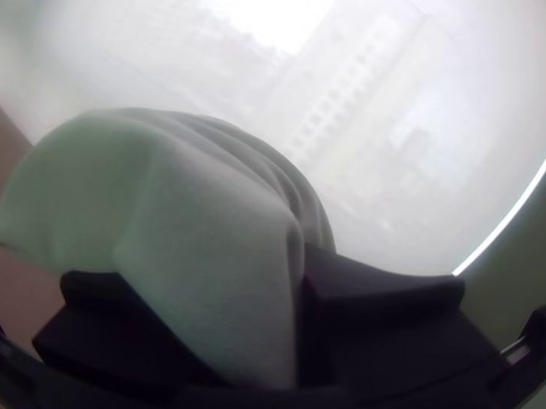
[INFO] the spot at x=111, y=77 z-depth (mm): 431
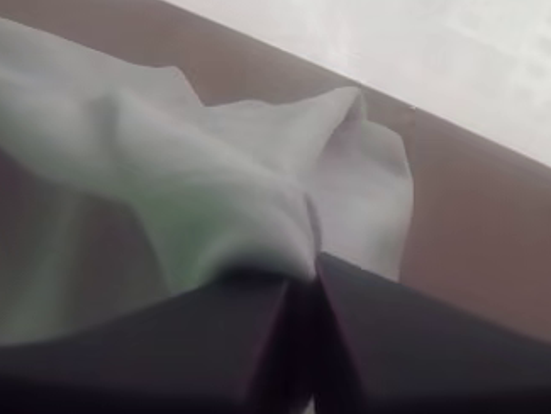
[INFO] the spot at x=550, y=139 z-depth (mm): 497
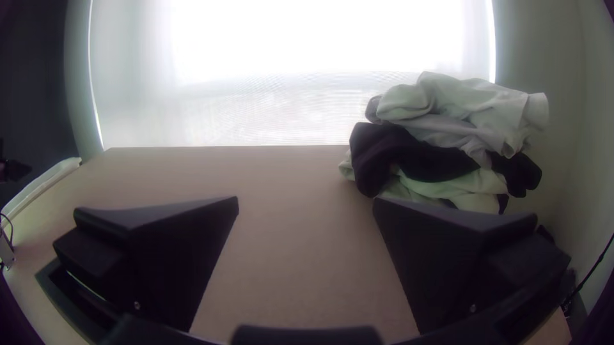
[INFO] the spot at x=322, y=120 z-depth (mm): 686
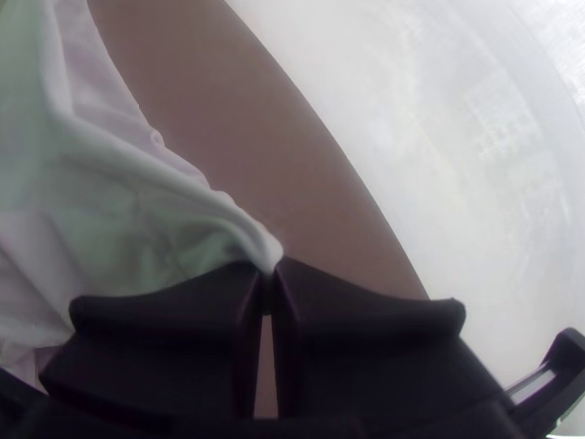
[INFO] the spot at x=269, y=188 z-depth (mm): 255
